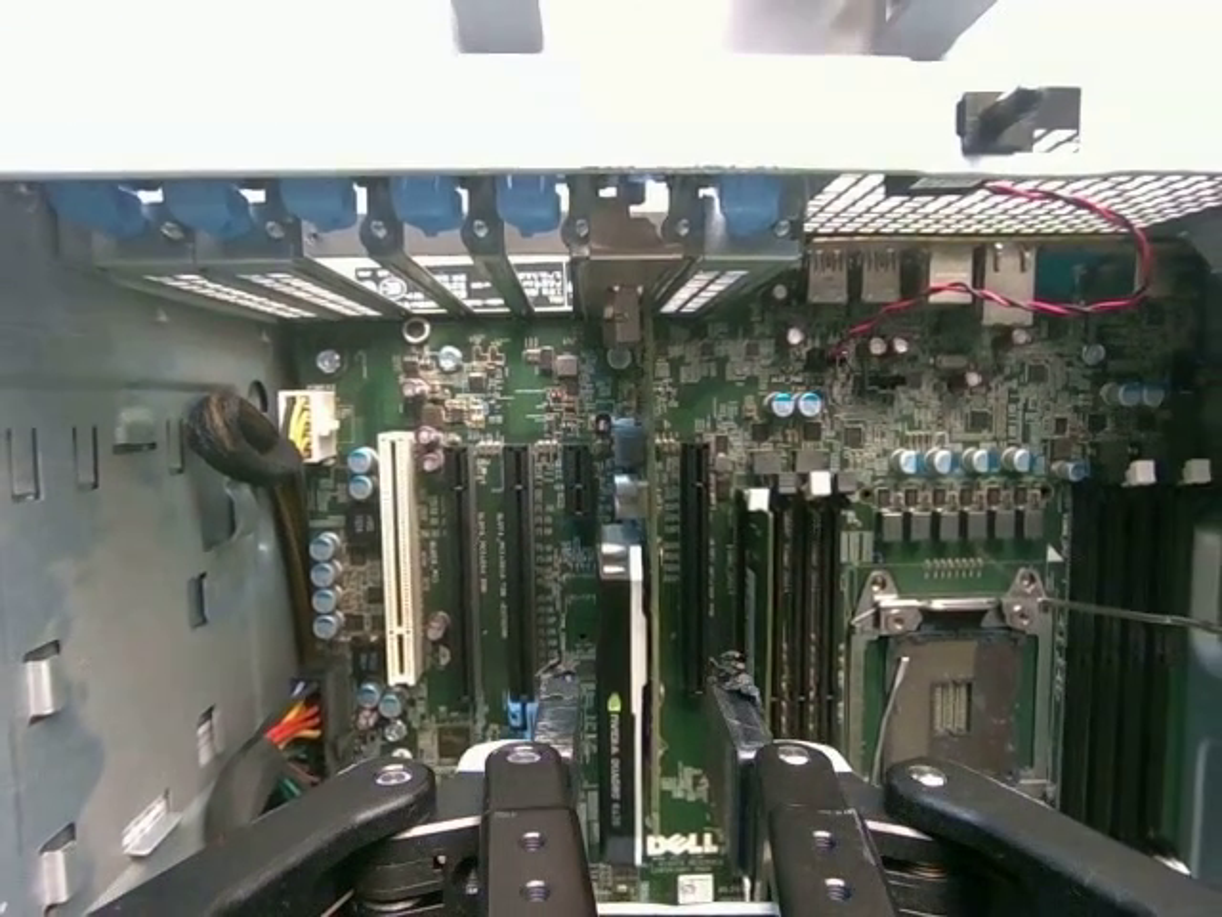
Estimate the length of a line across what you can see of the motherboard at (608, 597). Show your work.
Actual span ≈ 27.4 cm
Opposite edges: (321, 641), (1070, 527)
Span in the image = √((1070 − 321)² + (641 − 527)²) = 758 px
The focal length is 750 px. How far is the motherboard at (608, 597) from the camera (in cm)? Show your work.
Depth = focal length × actual span ÷ span in the image = 750 × 27.4 ÷ 758 = 27.1 cm
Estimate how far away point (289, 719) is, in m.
0.232
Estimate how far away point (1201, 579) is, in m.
0.274
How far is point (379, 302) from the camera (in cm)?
22.3
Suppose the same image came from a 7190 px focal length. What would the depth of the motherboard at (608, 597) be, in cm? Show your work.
Depth = focal length × actual span ÷ span in the image = 7190 × 27.4 ÷ 758 = 259.9 cm
